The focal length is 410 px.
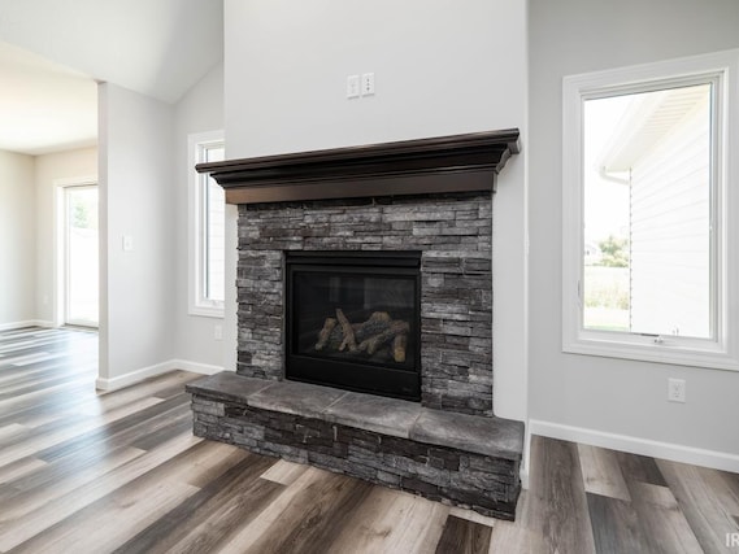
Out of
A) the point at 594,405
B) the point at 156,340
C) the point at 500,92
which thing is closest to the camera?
the point at 500,92

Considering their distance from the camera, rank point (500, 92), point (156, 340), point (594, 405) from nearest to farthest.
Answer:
1. point (500, 92)
2. point (594, 405)
3. point (156, 340)

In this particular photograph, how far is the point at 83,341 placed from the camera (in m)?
4.94

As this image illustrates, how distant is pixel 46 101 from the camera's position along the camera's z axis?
3764mm

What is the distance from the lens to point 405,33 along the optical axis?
2173 mm

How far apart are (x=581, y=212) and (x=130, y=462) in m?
2.86

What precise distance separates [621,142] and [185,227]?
3.46 meters

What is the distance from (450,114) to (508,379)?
4.41ft

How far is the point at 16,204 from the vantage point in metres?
5.78

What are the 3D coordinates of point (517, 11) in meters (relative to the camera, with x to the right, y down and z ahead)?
(0.70, -1.25, 1.95)

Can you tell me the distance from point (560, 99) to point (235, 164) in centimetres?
196

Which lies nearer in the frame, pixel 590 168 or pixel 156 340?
pixel 590 168

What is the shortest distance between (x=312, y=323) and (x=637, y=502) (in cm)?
185

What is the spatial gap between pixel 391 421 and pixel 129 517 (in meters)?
1.17

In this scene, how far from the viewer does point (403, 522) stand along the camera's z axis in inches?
67.2

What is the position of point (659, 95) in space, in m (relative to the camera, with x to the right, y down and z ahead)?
(1.61, -1.01, 2.32)

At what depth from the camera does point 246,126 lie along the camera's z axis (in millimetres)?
2620

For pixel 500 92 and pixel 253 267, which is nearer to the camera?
pixel 500 92

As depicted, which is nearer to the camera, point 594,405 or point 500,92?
point 500,92

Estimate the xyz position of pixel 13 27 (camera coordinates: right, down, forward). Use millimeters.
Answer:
(-2259, -1582, 2589)

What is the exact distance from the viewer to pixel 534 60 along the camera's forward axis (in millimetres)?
2501

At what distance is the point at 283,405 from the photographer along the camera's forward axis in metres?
2.16

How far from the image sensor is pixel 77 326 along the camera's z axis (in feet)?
19.2
